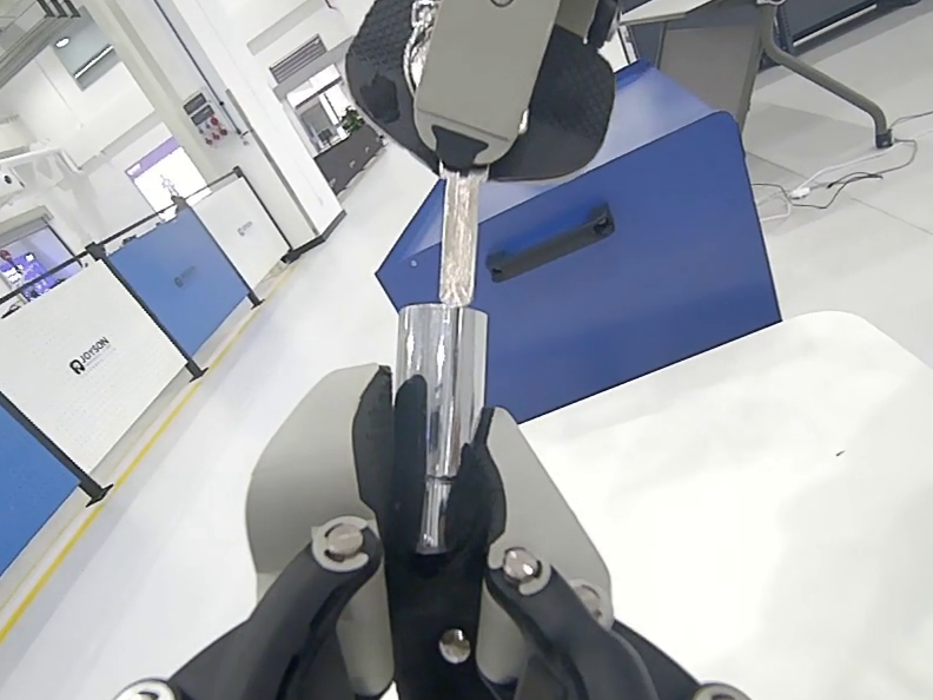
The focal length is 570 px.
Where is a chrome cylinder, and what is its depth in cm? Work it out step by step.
Location: (442, 343)
Endpoints: (431, 552), (443, 305)
Size in pixels = sqrt((443 - 431)**2 + (552 - 305)**2) = 247 px
Actual size ~ 5.0 cm
Depth = focal length * actual size / size in pixels = 570 * 5.0 / 247 = 11.5 cm
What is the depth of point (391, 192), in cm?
622.5
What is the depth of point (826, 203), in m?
1.933
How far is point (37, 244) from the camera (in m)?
5.104
